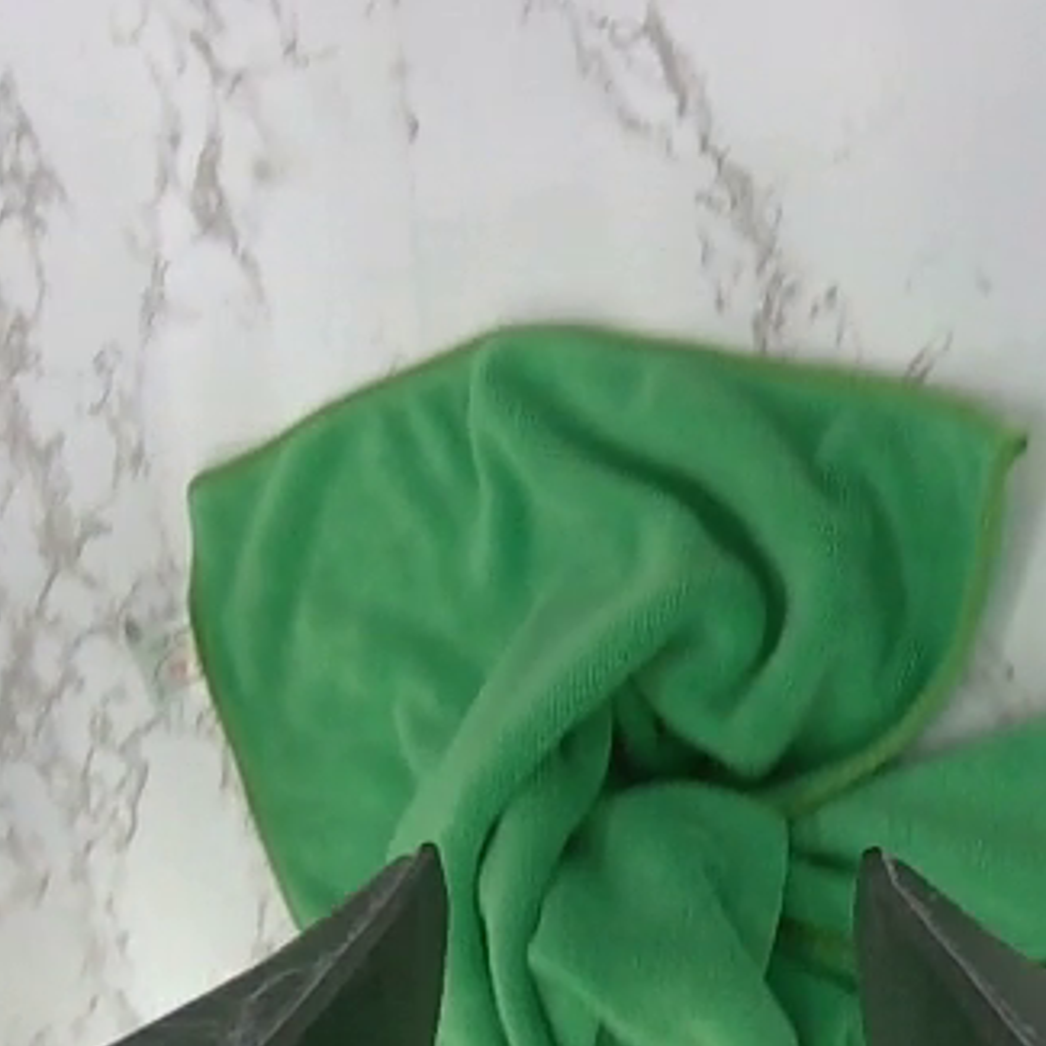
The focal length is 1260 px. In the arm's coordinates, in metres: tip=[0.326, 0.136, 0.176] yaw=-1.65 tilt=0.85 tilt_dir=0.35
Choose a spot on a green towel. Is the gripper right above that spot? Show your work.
Green towel: at (590, 613)
Going straight down, the gripper lands at: (946, 732)
Error right in the picture ≈ -0.078 m
Error up in the picture ≈ 0.028 m
Picture right, in the arm's axes = (cos(yaw), sin(yaw)) = (cos(-1.65), sin(-1.65)) = (-0.079, -0.997)
Picture up, in the arm's axes = (-sin(yaw), cos(yaw)) = (0.997, -0.079)
Move = error right × picture right + error up × picture up = -0.078 × (-0.079, -0.997) + 0.028 × (0.997, -0.079) = (0.034, 0.076) m
Goal = tip + move = (0.326, 0.136) + (0.034, 0.076) = (0.360, 0.212) m
Distance to move = √(0.034² + 0.076²) = 0.083 m
Lined up (within 0.02 m)? 0.083 ≥ 0.02, so no
